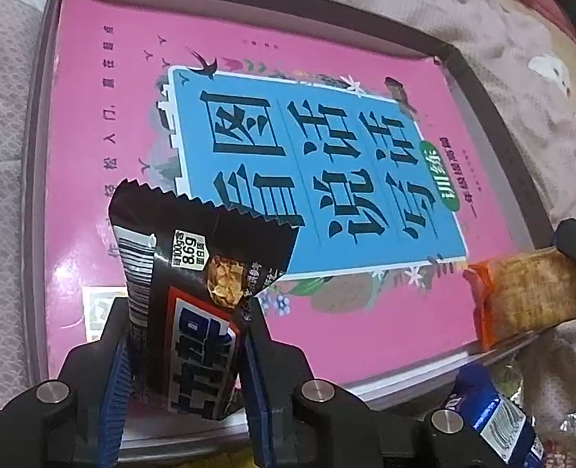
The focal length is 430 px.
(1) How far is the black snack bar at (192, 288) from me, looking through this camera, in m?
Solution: 0.089 m
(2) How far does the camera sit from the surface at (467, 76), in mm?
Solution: 309 mm
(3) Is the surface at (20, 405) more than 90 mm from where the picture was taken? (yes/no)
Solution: No
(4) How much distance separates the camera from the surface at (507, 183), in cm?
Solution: 28.5 cm
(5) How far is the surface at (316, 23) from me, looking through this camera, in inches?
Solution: 10.2 in
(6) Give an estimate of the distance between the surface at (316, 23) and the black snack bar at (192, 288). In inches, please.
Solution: 9.1 in
